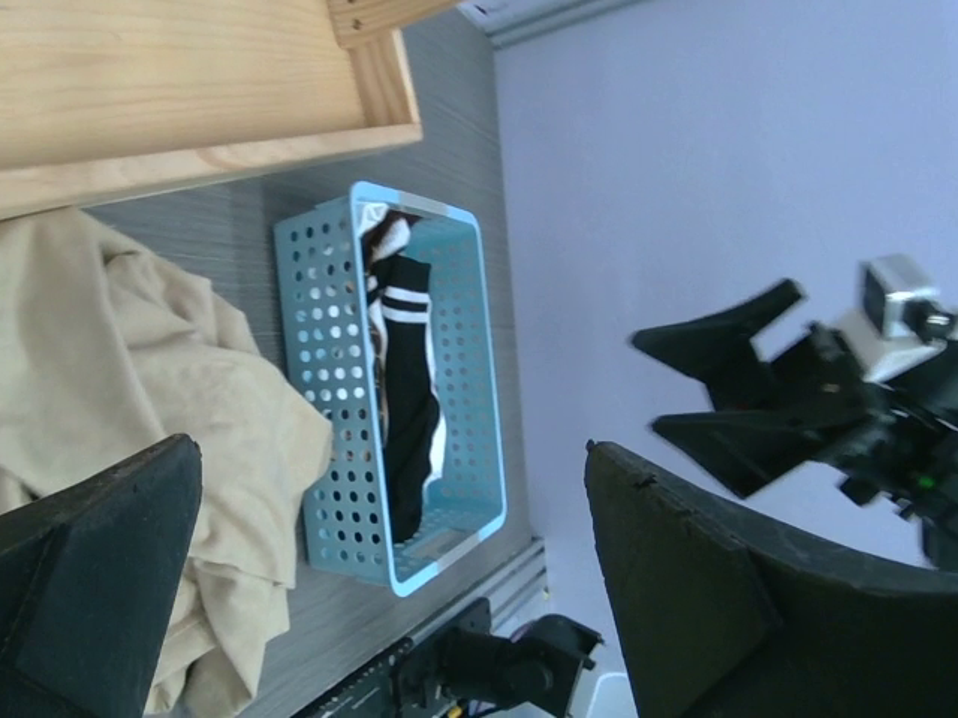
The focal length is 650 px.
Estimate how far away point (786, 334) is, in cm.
74.6
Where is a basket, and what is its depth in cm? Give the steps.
Location: (319, 235)
Endpoints: (372, 184), (414, 591)
Apparent size = sqrt((414 - 372)**2 + (591 - 184)**2) = 409 px
Physical size ~ 29.5 cm
Distance from the camera = focal length * physical size / apparent size = 650 * 29.5 / 409 = 46.9 cm
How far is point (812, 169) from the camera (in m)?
0.743
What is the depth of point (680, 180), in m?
0.814
